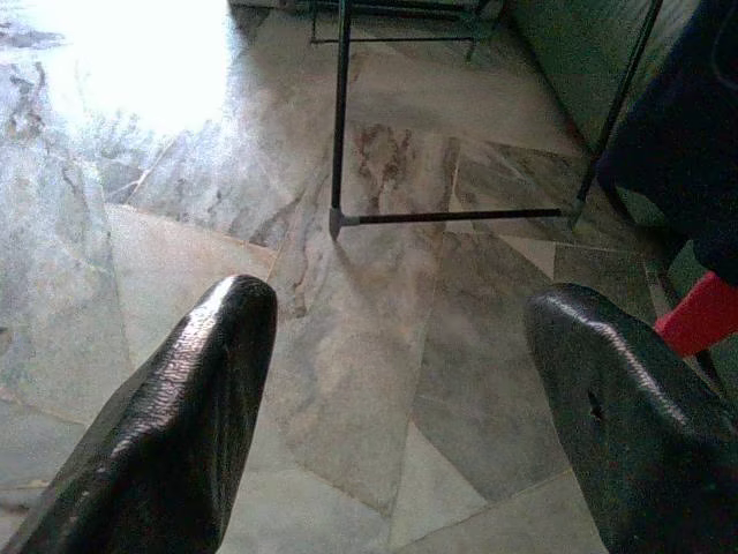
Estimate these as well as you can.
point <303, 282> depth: 847 mm.
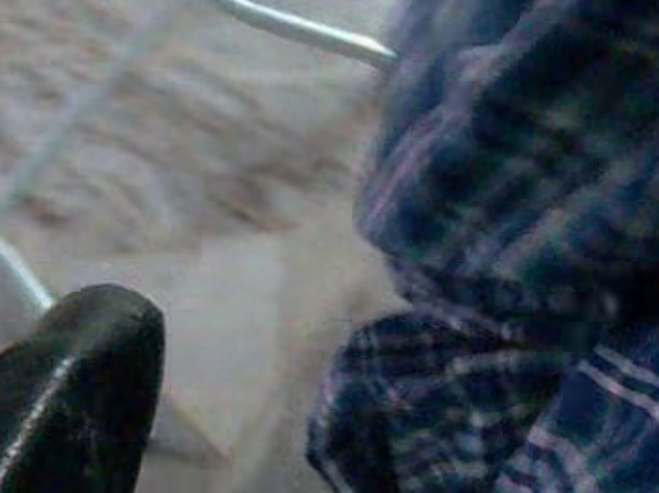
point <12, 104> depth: 933 mm.
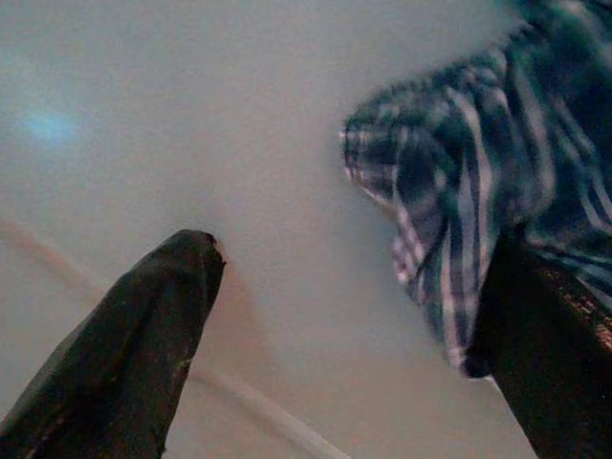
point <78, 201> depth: 103 mm.
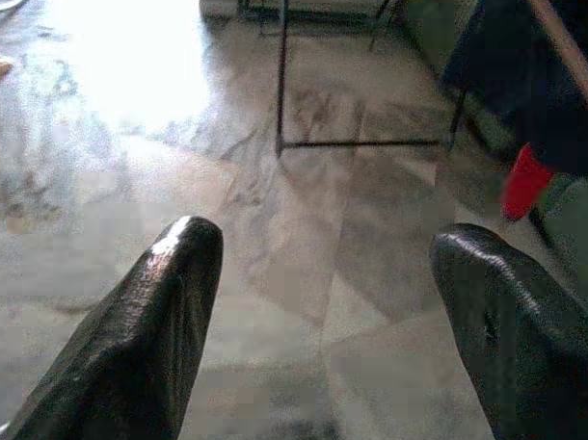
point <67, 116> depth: 1068 mm.
